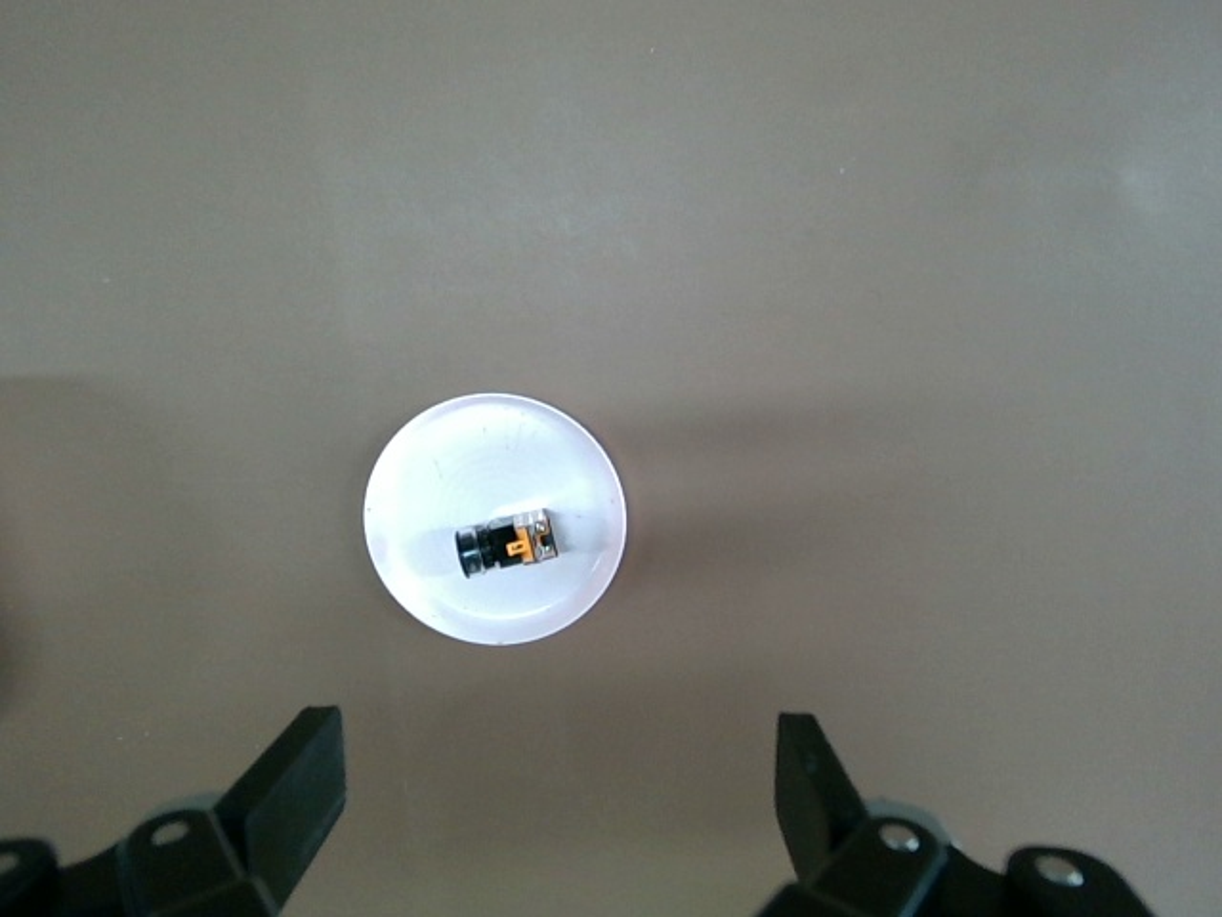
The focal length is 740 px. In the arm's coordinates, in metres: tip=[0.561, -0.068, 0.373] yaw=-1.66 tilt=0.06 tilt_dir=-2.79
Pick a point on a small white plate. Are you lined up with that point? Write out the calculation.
Small white plate: at (478, 459)
Going straight down, the gripper lands at: (582, 458)
Gap right in the picture ≈ -0.075 m
Gap up in the picture ≈ -0.001 m
Picture right, in the arm's axes = (cos(yaw), sin(yaw)) = (cos(-1.66), sin(-1.66)) = (-0.089, -0.996)
Picture up, in the arm's axes = (-sin(yaw), cos(yaw)) = (0.996, -0.089)
Move = gap right · picture right + gap up · picture up = -0.075 · (-0.089, -0.996) + (-0.001) · (0.996, -0.089) = (0.006, 0.075) m
Target = tip + move = (0.561, -0.068) + (0.006, 0.075) = (0.567, 0.007) m
Length of the move = √(0.006² + 0.075²) = 0.075 m
Lined up (within 0.02 m)? 0.075 ≥ 0.02, so no
